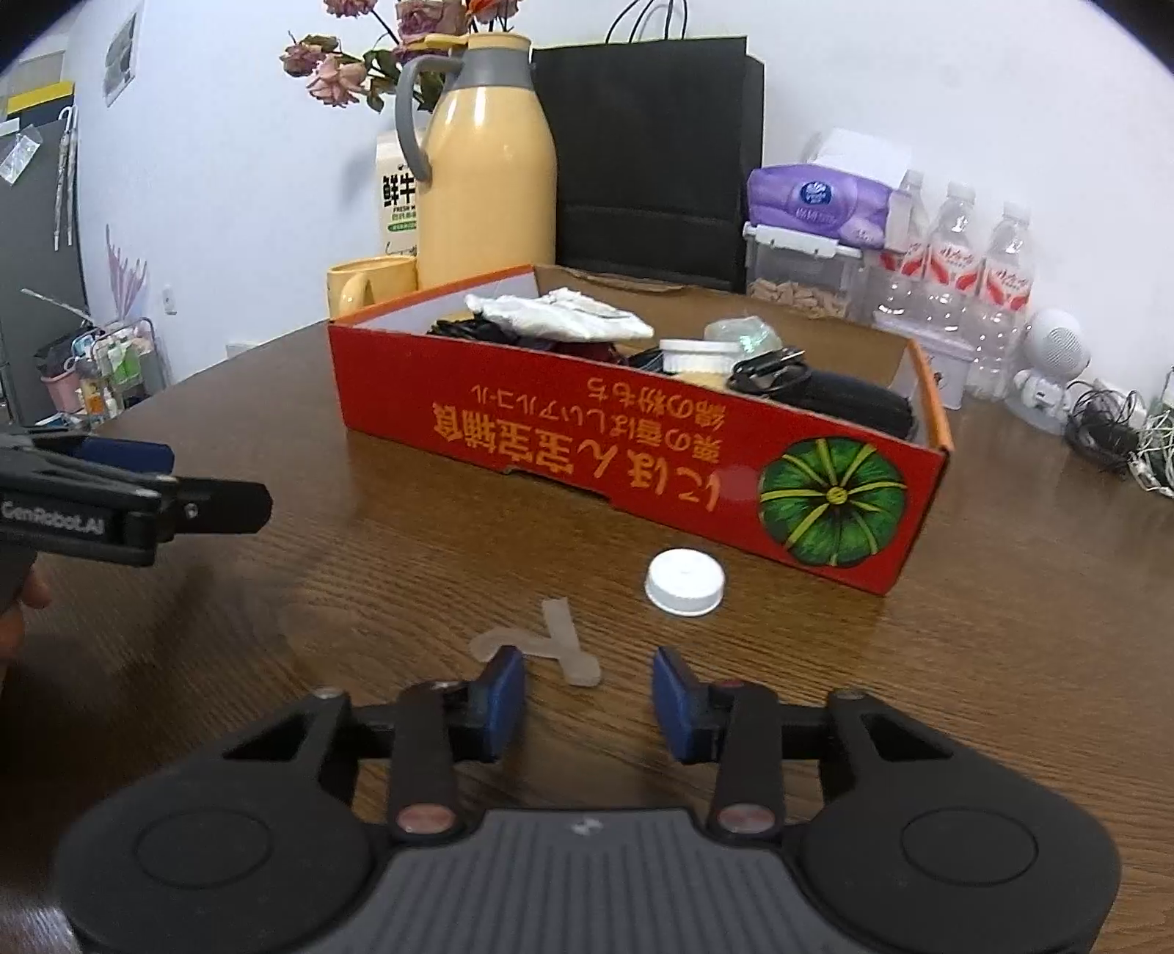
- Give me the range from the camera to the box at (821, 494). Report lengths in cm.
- 20.0 cm
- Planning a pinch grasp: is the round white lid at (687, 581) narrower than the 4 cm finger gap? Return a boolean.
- True
